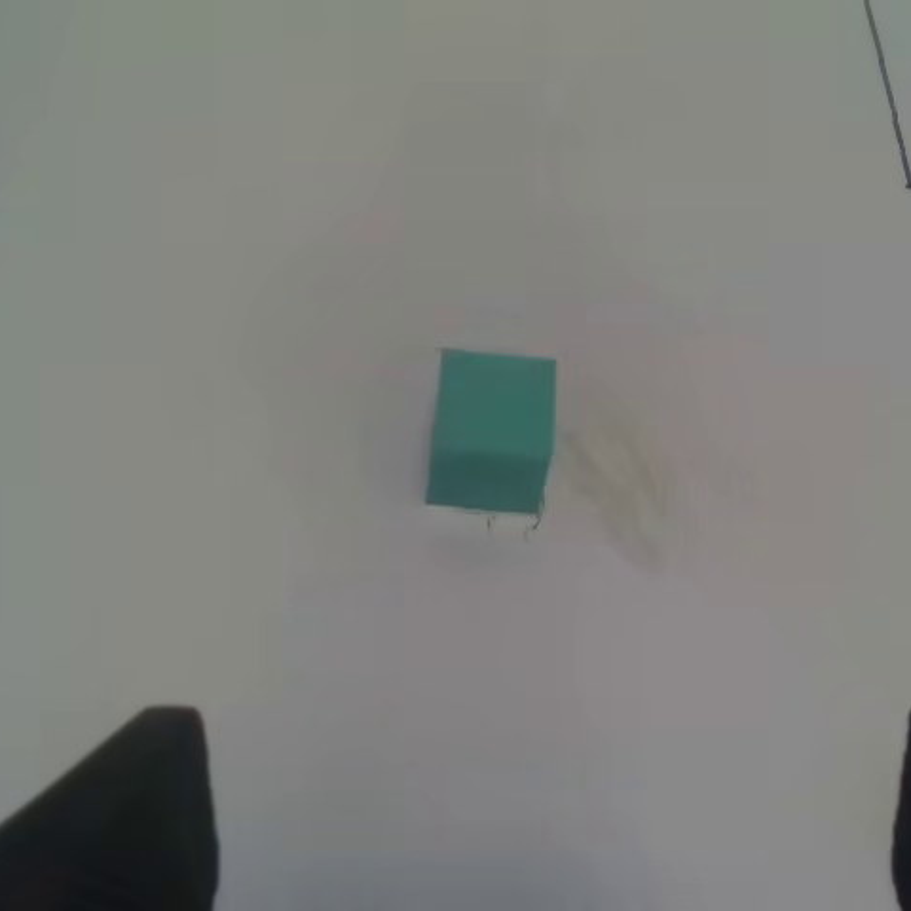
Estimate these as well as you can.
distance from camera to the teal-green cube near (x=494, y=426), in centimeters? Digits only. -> 34
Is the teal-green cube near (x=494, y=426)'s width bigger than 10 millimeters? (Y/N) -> Y
